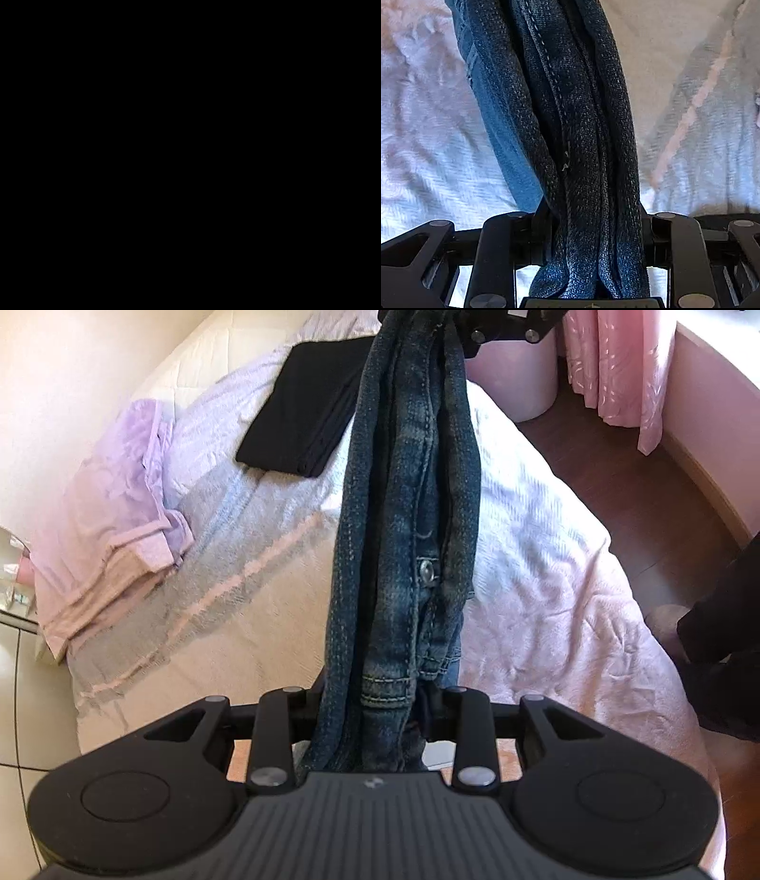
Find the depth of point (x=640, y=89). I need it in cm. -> Approx. 59.2 cm.
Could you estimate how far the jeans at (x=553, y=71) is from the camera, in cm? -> Approx. 9.6 cm.
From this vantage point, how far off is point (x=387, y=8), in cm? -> Approx. 36.5 cm.
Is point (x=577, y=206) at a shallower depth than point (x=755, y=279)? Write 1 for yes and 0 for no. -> 0
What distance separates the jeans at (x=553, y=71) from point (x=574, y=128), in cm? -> Approx. 1.7 cm.
